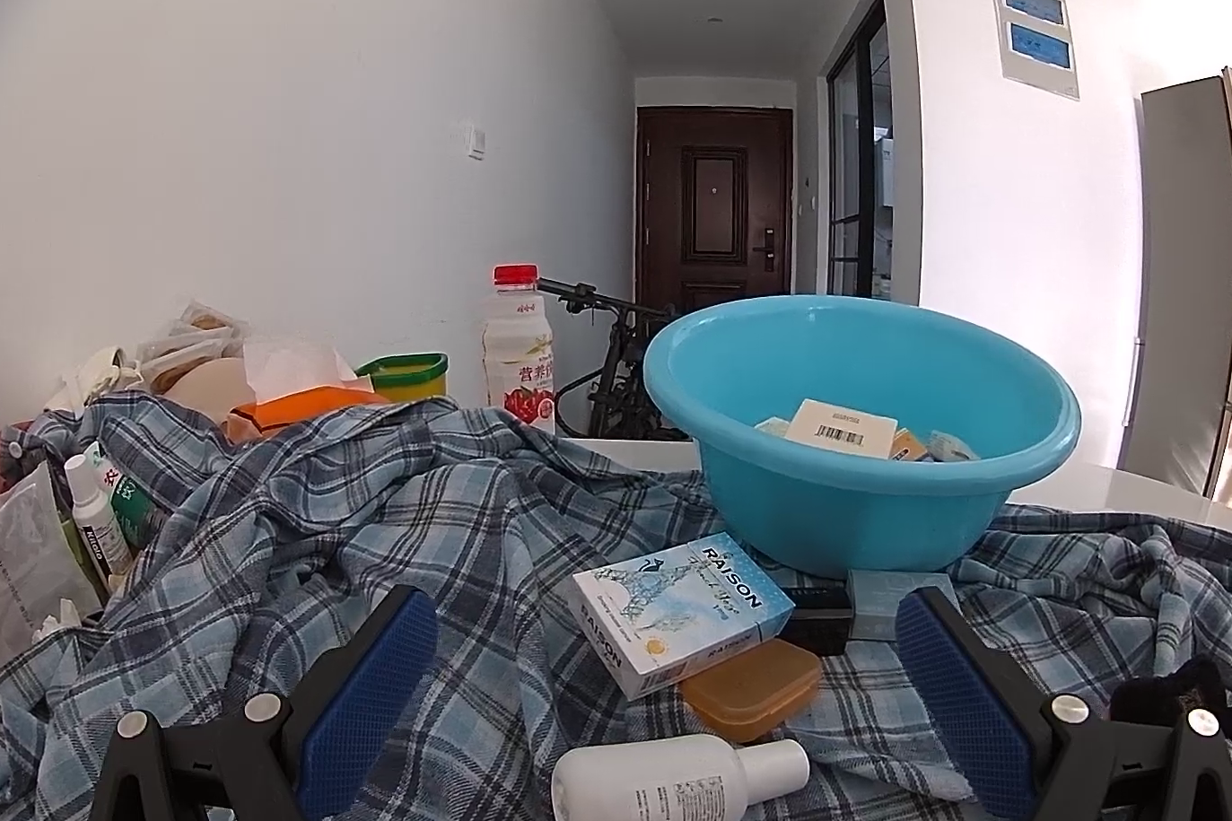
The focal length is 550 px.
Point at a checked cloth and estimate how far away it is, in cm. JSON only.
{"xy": [418, 541], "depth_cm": 27.6}
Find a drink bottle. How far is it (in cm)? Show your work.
Location: (515, 344)
Opposite edges: (483, 350), (552, 348)
Size in pixels = sqrt((552 - 483)^2 + (350 - 348)^2) = 69 px
Real size ≈ 6.2 cm
Depth = focal length * real size / size in pixels = 550 * 6.2 / 69 = 49.4 cm
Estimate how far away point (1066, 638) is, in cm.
24.3
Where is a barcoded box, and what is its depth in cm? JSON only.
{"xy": [843, 432], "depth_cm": 29.4}
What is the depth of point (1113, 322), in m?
1.439
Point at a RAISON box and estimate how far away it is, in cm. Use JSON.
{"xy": [683, 626], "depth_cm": 21.6}
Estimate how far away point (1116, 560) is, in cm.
26.7
